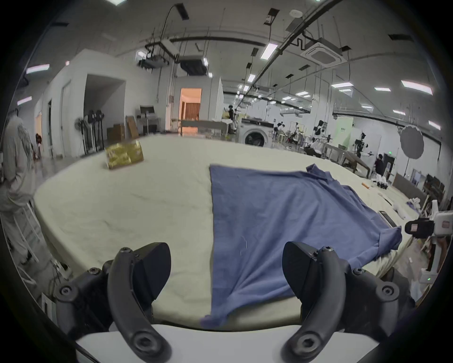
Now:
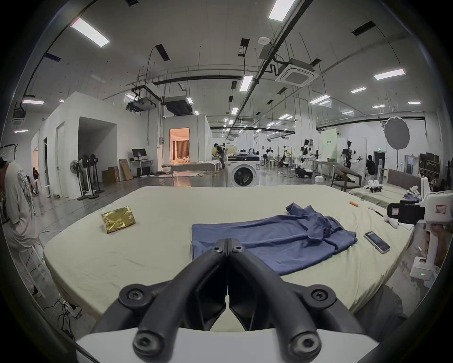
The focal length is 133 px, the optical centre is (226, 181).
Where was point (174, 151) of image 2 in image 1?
[183, 113]
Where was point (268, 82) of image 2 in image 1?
[291, 55]
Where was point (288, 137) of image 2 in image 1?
[301, 116]
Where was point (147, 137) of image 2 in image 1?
[157, 95]
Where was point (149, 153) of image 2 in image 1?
[157, 112]
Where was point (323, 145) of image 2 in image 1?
[336, 130]
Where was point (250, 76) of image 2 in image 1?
[274, 45]
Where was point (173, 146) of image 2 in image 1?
[183, 107]
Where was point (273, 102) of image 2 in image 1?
[292, 77]
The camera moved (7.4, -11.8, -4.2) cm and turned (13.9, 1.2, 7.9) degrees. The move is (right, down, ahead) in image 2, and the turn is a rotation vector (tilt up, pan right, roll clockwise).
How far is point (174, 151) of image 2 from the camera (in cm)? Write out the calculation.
Same point in image 1: (183, 113)
Lens distortion: too large to triangulate
Estimated depth ~ 724.0 cm
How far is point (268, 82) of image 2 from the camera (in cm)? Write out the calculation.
Same point in image 1: (291, 55)
Lens distortion: too large to triangulate
Estimated depth ~ 621.3 cm
